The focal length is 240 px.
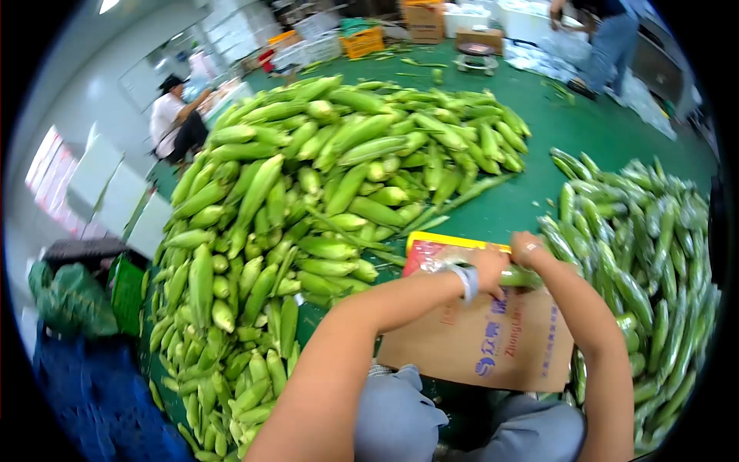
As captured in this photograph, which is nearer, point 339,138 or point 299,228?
point 339,138

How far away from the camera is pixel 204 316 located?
484mm

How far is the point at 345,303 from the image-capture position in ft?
0.990

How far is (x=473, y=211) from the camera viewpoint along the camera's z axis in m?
0.763

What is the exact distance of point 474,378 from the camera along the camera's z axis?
1.198 ft

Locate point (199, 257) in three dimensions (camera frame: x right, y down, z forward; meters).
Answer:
(-0.472, 0.073, 0.545)

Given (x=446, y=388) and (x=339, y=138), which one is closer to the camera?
(x=446, y=388)

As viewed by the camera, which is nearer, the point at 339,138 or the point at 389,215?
the point at 339,138

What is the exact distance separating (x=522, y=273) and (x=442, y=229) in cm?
39.6

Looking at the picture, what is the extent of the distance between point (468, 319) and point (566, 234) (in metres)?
0.464

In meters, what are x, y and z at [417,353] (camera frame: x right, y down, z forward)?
(0.102, 0.245, 0.424)

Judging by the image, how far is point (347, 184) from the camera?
26.87 inches

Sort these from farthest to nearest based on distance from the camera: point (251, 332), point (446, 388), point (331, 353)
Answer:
point (251, 332)
point (446, 388)
point (331, 353)

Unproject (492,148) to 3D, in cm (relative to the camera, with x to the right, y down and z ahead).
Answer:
(47.1, -30.8, 76.0)

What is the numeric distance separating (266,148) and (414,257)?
0.495m

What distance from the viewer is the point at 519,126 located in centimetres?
85.1

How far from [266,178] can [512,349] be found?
0.715 meters

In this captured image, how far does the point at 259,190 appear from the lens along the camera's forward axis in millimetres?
591

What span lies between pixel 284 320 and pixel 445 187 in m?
0.702

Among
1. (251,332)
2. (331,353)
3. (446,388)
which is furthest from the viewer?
(251,332)

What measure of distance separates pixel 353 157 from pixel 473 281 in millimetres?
481

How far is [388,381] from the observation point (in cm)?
21.9

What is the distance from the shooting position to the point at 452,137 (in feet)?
2.394
